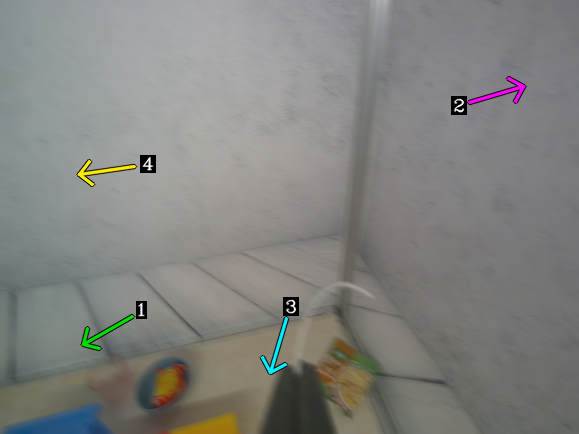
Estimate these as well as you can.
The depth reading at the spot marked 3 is 59.5 cm.
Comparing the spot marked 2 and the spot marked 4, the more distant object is the spot marked 4.
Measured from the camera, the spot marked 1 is 61.3 cm away.
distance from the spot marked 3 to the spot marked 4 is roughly 56.2 cm
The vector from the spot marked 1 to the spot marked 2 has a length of 93.0 cm.
